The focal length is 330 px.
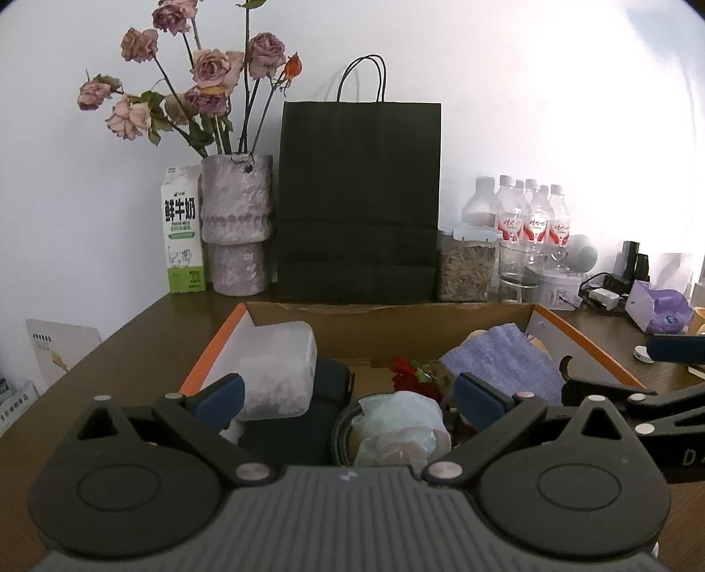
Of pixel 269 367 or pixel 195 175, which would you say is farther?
pixel 195 175

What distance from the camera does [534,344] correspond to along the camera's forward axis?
11.17 inches

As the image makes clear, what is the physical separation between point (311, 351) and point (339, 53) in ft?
1.84

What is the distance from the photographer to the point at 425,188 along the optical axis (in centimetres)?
47.9

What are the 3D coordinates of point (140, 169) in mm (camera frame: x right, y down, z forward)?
(-461, -275, 581)

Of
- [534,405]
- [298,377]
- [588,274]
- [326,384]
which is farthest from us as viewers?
[588,274]

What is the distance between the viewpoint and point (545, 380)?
9.07 inches

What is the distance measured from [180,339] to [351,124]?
0.40 m

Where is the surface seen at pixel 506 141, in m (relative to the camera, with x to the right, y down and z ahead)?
(0.313, -0.306, 0.553)

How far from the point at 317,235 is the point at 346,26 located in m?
0.43

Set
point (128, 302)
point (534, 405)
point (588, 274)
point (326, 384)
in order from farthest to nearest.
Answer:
point (128, 302) > point (588, 274) > point (326, 384) > point (534, 405)

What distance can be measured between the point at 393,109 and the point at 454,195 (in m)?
0.22

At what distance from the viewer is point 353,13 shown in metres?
0.47

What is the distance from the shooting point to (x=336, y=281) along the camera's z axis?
53.5 cm

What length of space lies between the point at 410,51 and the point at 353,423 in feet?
2.09

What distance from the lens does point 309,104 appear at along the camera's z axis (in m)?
0.46

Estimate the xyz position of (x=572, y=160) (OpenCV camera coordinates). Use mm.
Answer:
(485, -292, 554)

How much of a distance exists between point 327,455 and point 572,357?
0.25m

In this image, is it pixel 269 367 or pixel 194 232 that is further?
pixel 194 232

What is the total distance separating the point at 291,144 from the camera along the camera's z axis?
1.553ft

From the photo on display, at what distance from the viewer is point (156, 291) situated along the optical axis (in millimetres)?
672

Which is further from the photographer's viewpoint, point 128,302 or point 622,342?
point 128,302

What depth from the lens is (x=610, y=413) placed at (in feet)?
0.22
